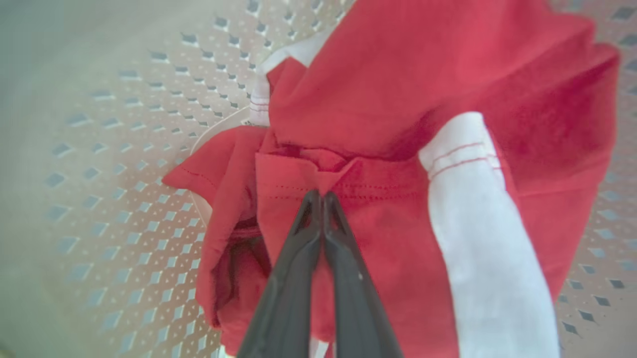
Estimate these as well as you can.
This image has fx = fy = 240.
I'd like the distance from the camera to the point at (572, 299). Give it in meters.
approximately 0.139 meters
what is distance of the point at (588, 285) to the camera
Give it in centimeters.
approximately 13.9 centimeters
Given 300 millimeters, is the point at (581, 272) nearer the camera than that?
yes
